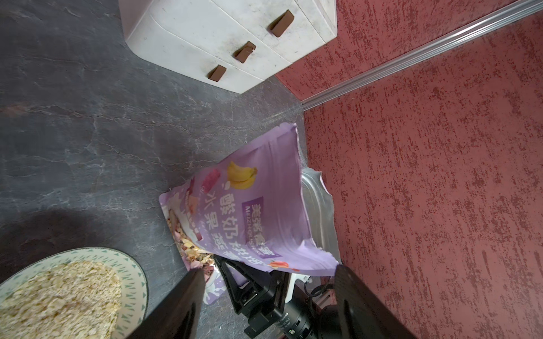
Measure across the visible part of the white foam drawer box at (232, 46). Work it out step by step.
Real span ~ 32.8 cm
Opposite edges: (128, 46), (320, 46)
Apparent span = 320 - 128 = 192 px
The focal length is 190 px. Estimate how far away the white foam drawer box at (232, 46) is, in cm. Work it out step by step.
Distance from the camera = focal length * real span / apparent span = 190 * 32.8 / 192 = 32.5 cm
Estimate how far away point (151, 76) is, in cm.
31.5
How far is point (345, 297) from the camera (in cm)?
8.3
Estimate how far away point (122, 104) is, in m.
0.273
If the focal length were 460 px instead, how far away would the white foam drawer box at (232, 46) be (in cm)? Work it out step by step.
Distance from the camera = focal length * real span / apparent span = 460 * 32.8 / 192 = 78.6 cm
